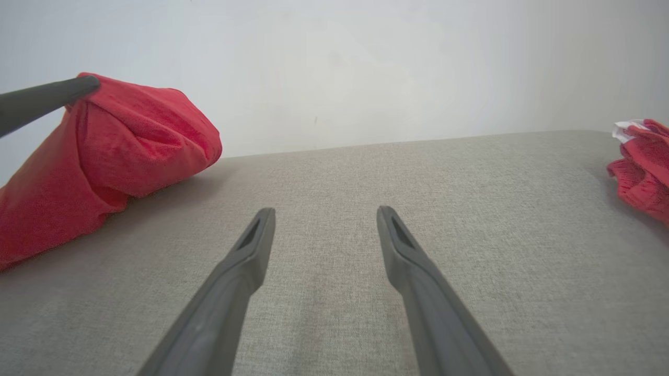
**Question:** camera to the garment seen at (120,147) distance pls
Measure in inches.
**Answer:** 8.8 inches from the camera.

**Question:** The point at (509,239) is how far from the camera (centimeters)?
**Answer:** Approximately 19.1 centimeters.

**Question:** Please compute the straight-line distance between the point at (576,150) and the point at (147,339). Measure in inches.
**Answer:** Roughly 18.1 inches.

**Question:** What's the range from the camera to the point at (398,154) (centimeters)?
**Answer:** The depth is 34.0 centimeters.

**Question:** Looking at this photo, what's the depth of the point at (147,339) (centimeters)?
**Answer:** Maybe 16.3 centimeters.

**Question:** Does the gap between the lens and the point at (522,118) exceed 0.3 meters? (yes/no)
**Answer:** Yes.

